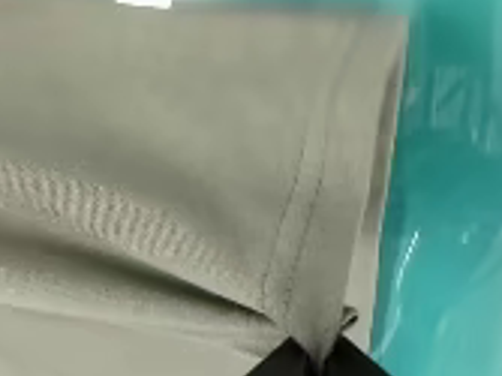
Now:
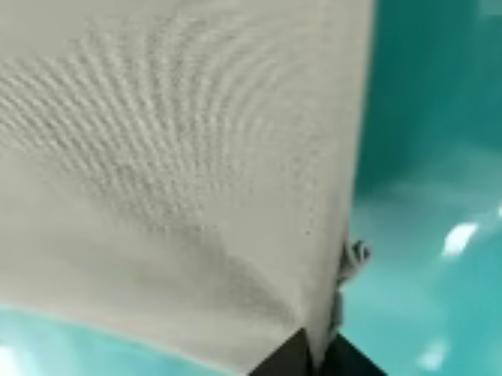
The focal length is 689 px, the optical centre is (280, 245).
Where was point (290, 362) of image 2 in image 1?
on the gripper
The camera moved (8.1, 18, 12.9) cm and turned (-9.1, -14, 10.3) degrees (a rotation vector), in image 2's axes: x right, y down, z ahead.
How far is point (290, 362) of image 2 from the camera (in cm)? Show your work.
Match in image 1: it moves with the camera, so can't triangulate
Depth ≈ 14.3 cm
